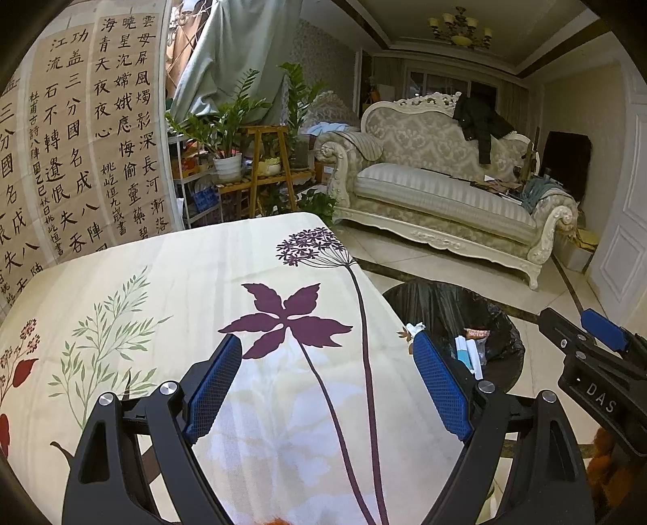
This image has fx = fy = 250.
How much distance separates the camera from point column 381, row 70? 4.0 m.
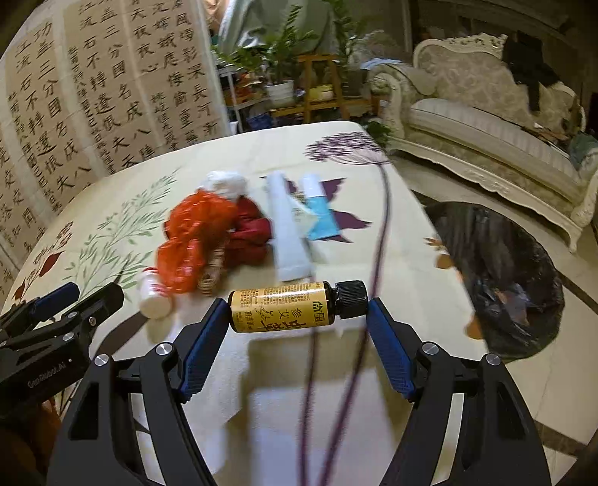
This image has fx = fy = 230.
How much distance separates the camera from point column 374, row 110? 2.3 m.
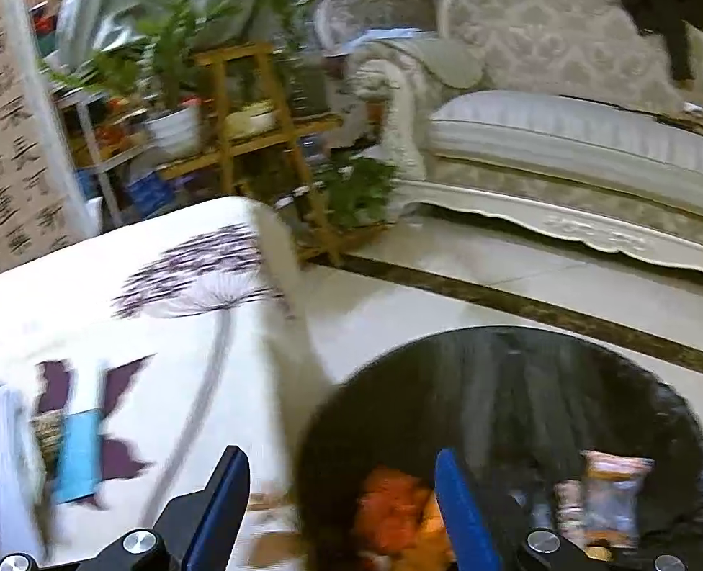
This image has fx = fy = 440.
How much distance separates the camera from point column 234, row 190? 1.3 m.
